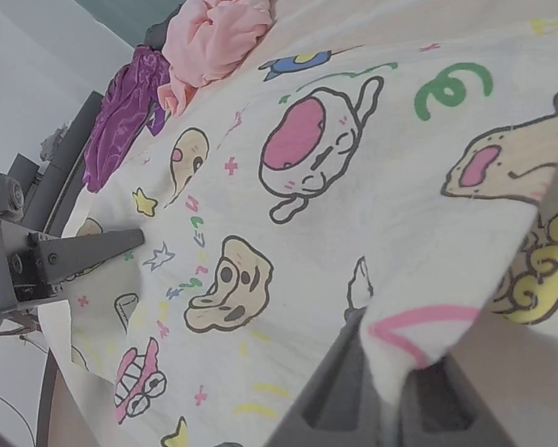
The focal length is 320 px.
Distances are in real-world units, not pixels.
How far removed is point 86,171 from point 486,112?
741 mm

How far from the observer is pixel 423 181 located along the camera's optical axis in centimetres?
7.8

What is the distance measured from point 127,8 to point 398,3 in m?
2.48

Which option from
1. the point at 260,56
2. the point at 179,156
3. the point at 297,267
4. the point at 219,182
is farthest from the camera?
the point at 260,56

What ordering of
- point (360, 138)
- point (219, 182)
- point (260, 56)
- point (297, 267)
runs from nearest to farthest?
point (360, 138), point (297, 267), point (219, 182), point (260, 56)

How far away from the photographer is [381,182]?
0.09 metres

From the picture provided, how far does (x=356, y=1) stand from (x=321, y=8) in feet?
0.18

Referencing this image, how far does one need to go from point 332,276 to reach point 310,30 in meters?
0.24

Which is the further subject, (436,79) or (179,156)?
(179,156)

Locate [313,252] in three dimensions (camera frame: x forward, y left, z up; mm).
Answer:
(110, -11, -10)

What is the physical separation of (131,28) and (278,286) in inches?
105.71

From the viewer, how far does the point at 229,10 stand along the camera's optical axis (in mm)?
316

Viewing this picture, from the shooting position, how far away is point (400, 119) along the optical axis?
82 millimetres

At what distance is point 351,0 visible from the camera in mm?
225

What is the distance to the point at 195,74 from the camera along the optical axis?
0.40 meters

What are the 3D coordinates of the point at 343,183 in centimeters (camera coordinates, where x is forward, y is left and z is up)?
(9.8, -2.0, 1.2)

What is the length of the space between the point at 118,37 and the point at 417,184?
9.171ft

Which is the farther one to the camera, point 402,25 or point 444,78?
point 402,25

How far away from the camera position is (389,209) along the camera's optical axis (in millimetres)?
84

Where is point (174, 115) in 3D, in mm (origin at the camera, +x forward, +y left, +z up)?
(452, 157, 147)

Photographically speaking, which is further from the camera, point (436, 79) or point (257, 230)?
point (257, 230)

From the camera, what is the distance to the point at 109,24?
209.8cm

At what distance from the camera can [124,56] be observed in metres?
2.20
